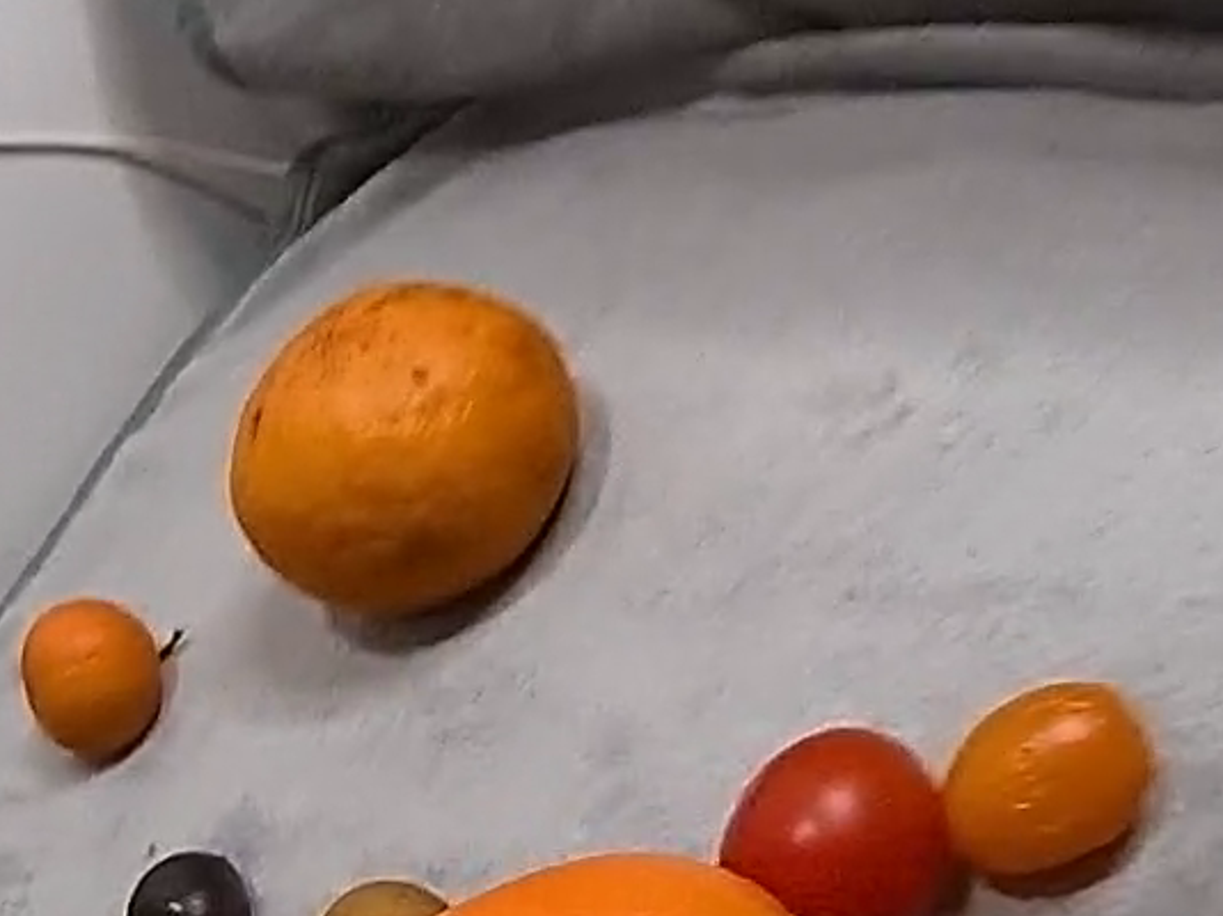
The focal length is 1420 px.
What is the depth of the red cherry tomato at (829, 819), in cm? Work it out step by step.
Actual size ~ 3.0 cm
Opposite edges: (765, 765), (936, 910)
Size in pixels = sqrt((936 - 765)**2 + (910 - 765)**2) = 224 px
Distance = focal length * actual size / size in pixels = 1420 * 3.0 / 224 = 19.0 cm
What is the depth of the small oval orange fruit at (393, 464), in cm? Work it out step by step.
Actual size ~ 6.9 cm
Opposite edges: (314, 598), (495, 296)
Size in pixels = sqrt((495 - 314)**2 + (598 - 296)**2) = 352 px
Distance = focal length * actual size / size in pixels = 1420 * 6.9 / 352 = 27.8 cm
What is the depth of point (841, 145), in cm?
31.3
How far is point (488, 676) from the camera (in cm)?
26.7
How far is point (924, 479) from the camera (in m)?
0.240
